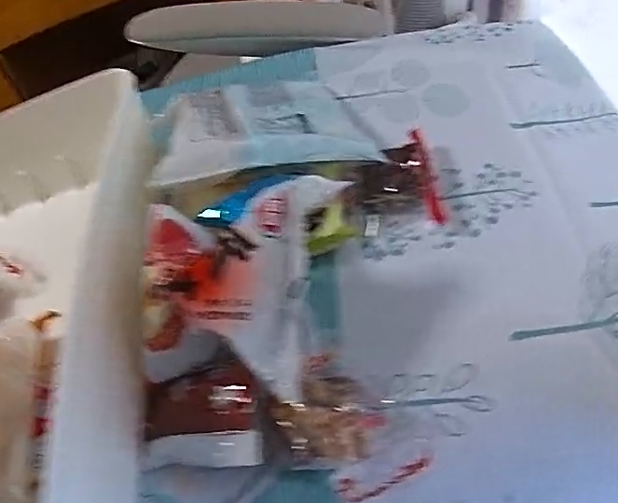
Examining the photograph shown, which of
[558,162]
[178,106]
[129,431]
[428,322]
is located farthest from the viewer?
[178,106]

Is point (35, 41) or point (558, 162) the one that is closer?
point (558, 162)

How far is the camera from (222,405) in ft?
0.825

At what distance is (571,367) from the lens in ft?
0.853

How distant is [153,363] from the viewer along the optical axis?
0.879ft

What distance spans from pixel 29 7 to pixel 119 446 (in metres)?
1.117

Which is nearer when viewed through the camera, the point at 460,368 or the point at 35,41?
the point at 460,368

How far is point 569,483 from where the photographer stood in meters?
0.223

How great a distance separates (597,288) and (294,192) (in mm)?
173

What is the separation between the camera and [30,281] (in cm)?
37.9

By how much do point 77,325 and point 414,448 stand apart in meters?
0.160

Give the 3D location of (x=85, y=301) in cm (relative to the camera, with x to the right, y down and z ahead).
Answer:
(-9.7, 1.9, 23.5)

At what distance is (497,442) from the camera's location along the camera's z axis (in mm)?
243

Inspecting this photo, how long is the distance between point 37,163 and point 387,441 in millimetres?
336

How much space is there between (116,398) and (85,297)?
51 millimetres

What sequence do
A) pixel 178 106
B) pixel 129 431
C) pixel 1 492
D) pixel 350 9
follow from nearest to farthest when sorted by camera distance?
pixel 1 492
pixel 129 431
pixel 178 106
pixel 350 9

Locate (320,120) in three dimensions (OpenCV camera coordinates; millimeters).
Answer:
(8, -84, 358)

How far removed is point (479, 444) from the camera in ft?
0.799

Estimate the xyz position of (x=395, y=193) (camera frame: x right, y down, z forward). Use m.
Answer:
(0.050, -0.035, 0.329)

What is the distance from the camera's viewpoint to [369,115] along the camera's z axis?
1.361 feet

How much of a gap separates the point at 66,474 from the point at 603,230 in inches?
12.23

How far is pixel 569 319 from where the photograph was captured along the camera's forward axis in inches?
10.91

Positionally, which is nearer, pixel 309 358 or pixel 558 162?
pixel 309 358
